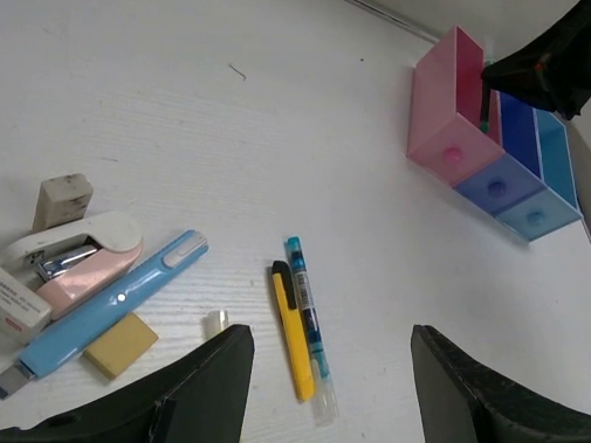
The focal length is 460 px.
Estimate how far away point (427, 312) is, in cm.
43.2
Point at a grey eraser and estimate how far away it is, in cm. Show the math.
Location: (66, 195)
Edge pixels: (37, 207), (93, 190)
Apparent span = sqrt((93 - 37)**2 + (207 - 190)**2) = 59 px
Physical span ~ 3.0 cm
Distance = focal length * physical span / apparent span = 460 * 3.0 / 59 = 23.4 cm
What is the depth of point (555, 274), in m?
0.620
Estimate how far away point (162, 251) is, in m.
0.286
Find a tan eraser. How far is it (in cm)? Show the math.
Location: (130, 338)
Edge pixels: (97, 368), (143, 323)
Apparent span = sqrt((143 - 97)**2 + (368 - 323)**2) = 64 px
Physical span ~ 3.4 cm
Distance = focal length * physical span / apparent span = 460 * 3.4 / 64 = 24.4 cm
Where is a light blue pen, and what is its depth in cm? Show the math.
Location: (66, 340)
Edge pixels: (87, 302), (107, 329)
Apparent span = sqrt((107 - 87)**2 + (329 - 302)**2) = 34 px
Physical span ~ 1.9 cm
Distance = focal length * physical span / apparent span = 460 * 1.9 / 34 = 25.7 cm
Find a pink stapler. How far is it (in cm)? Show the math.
Location: (78, 256)
Edge pixels: (41, 277), (130, 218)
Apparent span = sqrt((130 - 41)**2 + (277 - 218)**2) = 107 px
Physical span ~ 5.6 cm
Distance = focal length * physical span / apparent span = 460 * 5.6 / 107 = 24.1 cm
